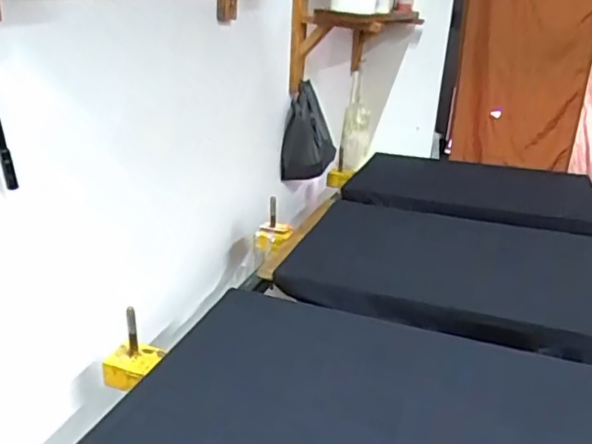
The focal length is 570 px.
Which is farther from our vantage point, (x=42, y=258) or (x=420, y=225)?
(x=420, y=225)

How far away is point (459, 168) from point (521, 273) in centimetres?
38.3

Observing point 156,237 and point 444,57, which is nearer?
point 156,237

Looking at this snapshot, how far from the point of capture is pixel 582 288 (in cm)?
135.8

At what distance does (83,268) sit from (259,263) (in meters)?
0.358

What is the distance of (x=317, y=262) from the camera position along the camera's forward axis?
147.5 cm

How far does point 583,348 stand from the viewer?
0.845m

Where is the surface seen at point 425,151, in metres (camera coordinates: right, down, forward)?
(0.502, -0.273, 2.214)

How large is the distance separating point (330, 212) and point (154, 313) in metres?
0.467

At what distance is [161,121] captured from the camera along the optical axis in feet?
3.506

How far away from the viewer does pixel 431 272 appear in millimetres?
1477

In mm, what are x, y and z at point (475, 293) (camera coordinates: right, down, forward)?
(463, 184, 1478)

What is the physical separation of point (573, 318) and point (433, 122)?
86.6cm

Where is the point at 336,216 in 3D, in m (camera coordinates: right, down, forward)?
(0.098, -0.013, 1.385)

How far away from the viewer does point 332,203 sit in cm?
135.9

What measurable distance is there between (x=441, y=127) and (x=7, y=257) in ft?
4.764

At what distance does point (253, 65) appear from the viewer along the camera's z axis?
1.227 metres

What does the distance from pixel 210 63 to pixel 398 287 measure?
0.795 m

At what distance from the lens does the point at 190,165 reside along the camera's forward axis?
45.36 inches

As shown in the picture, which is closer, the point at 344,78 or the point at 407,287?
the point at 407,287

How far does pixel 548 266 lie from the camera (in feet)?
4.345

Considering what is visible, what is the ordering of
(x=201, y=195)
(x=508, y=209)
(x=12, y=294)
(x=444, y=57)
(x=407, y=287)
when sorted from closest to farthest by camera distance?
(x=12, y=294) < (x=201, y=195) < (x=508, y=209) < (x=407, y=287) < (x=444, y=57)

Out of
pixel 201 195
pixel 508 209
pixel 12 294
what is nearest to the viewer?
pixel 12 294
